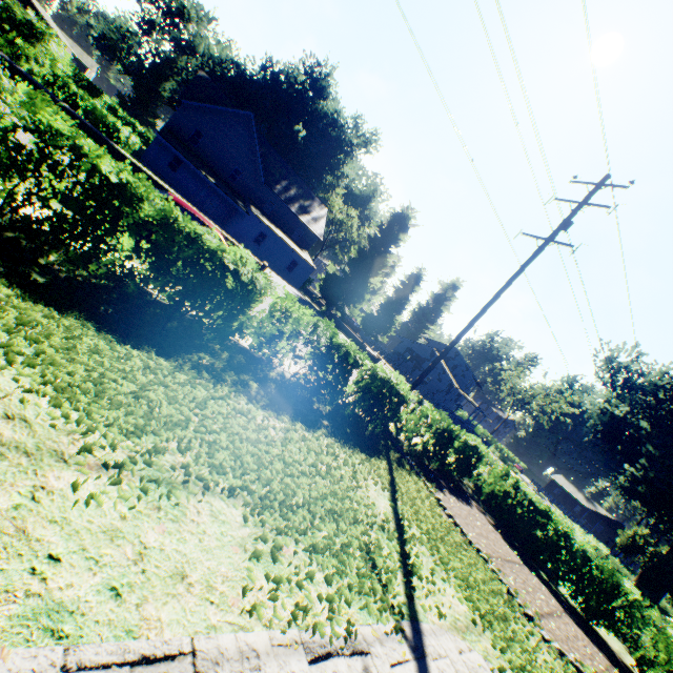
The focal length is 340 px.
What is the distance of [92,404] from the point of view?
3365 mm

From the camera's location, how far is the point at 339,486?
5.81m

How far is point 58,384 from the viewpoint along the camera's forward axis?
324cm

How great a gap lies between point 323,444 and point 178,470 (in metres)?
3.68

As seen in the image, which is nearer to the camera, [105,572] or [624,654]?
[105,572]

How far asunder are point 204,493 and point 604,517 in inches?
3796

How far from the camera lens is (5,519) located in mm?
2139

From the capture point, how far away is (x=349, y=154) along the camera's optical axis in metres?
52.9

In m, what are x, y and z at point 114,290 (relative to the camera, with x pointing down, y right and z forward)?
(-0.77, -3.74, 5.65)

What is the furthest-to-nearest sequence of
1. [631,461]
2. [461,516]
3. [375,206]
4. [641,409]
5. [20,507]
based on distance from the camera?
[375,206]
[631,461]
[641,409]
[461,516]
[20,507]

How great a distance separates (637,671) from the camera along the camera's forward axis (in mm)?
9797

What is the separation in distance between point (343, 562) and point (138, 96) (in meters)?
89.9

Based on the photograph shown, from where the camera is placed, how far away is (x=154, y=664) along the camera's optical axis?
2.08 m

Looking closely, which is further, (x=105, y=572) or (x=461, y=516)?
(x=461, y=516)

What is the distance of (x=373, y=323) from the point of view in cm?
5697

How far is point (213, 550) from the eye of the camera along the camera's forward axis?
3.05 meters

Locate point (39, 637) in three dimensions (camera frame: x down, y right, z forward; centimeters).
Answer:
(163, -161, 183)

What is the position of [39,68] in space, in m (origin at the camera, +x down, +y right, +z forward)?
(-13.42, -14.90, 16.88)

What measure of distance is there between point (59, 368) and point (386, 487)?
637cm

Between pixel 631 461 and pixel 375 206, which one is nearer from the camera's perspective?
pixel 631 461

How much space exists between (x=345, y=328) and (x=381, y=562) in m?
33.0

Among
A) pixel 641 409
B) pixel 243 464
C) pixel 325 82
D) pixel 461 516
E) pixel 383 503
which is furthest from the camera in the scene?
pixel 325 82

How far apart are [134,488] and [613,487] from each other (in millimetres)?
40794
